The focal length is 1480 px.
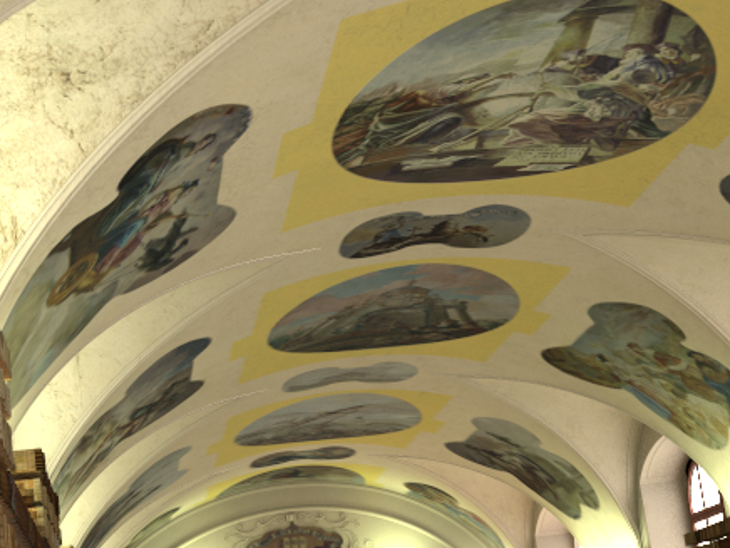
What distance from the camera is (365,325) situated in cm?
2300

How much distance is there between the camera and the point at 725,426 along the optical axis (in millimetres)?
22655

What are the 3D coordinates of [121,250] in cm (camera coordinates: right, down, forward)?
(-231, -22, 1412)

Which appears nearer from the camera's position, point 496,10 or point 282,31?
point 282,31

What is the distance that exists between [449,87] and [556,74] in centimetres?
106

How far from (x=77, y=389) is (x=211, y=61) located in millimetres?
8400

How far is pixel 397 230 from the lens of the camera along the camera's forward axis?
18535mm

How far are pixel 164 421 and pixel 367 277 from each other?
5.44m

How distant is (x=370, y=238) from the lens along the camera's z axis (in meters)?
18.6

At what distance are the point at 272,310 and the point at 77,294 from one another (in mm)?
6659

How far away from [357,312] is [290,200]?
621cm

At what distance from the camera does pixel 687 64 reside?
1428 cm

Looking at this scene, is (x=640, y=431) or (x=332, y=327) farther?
(x=640, y=431)

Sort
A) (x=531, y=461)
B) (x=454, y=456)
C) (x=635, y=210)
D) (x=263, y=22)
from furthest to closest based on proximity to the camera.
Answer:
1. (x=454, y=456)
2. (x=531, y=461)
3. (x=635, y=210)
4. (x=263, y=22)

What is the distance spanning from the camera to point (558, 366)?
24.4 m

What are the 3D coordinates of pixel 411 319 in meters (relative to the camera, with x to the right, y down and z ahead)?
(0.71, 0.70, 22.92)

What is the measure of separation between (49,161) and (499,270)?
10.1 m

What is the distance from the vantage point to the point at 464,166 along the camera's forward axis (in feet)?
54.7

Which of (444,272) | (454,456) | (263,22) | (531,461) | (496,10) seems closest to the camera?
(263,22)

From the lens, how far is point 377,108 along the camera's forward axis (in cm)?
1437

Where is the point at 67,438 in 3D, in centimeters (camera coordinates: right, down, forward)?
(-382, 211, 1905)

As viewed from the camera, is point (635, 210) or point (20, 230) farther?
point (635, 210)

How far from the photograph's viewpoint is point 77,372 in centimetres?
1874
